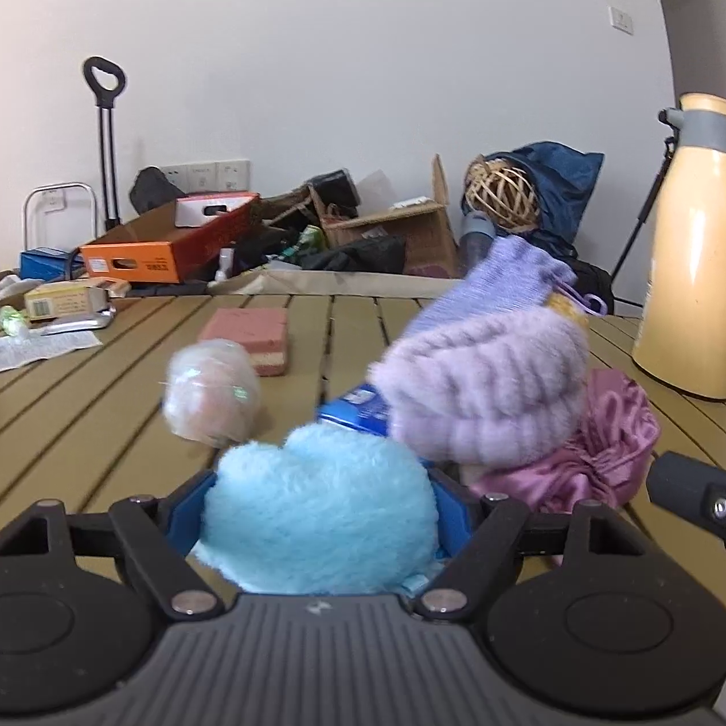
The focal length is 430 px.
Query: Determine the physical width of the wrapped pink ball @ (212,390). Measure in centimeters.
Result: 5.9
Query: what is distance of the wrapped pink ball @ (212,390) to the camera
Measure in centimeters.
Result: 23.4
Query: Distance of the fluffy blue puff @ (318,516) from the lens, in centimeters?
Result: 11.1
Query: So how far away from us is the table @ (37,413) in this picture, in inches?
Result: 11.4
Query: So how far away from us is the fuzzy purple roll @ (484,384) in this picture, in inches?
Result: 6.3
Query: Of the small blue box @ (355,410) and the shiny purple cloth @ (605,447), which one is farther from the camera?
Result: small blue box
